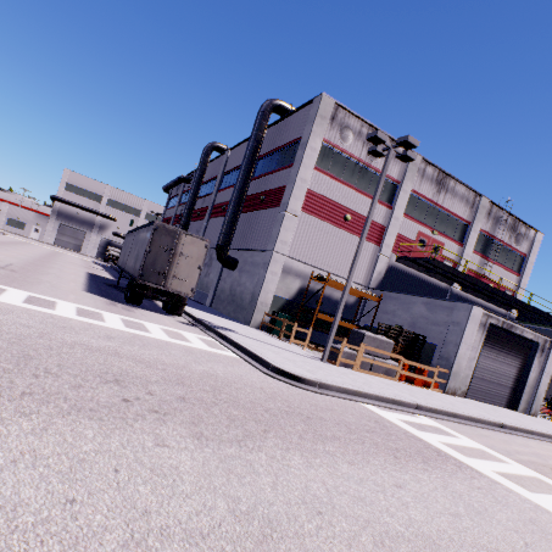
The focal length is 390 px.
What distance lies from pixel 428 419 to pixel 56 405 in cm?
1134

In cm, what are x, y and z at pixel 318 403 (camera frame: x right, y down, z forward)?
(105, 320, 955)

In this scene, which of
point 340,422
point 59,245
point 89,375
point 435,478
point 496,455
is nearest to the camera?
point 89,375

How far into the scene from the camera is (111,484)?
3.33m

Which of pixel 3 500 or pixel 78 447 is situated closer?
pixel 3 500

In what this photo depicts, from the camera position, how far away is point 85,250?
78324 mm

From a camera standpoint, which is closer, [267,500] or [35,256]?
[267,500]

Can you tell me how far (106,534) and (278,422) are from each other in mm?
4486

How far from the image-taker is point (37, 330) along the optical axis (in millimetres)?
7790

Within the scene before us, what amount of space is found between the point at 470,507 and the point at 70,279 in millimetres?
20516

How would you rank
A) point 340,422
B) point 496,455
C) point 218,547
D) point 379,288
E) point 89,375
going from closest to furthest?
point 218,547, point 89,375, point 340,422, point 496,455, point 379,288

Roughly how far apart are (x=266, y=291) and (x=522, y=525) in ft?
62.7

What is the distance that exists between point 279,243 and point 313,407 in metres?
16.2

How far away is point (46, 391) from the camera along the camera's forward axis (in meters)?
4.89

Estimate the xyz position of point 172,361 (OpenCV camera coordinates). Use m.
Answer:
(-2.48, 2.05, 9.02)

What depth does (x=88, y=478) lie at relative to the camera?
330 cm

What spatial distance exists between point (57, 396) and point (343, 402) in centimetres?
778

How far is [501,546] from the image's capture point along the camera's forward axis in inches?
188

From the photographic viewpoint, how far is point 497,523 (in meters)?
5.51

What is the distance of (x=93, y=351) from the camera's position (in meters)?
7.61

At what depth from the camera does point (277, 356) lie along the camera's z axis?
551 inches

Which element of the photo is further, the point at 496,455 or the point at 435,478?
the point at 496,455

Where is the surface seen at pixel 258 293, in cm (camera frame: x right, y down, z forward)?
(-110, 111, 2405)
